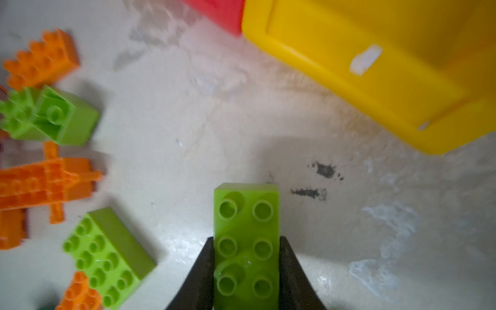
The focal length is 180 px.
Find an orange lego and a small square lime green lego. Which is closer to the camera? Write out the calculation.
Orange lego: at (40, 66), depth ≈ 15.4 cm
Small square lime green lego: at (247, 203), depth ≈ 8.1 cm
Depths: 8.1 < 15.4
Closer: small square lime green lego
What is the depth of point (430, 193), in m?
0.110
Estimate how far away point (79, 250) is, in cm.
13.3
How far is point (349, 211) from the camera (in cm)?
11.8
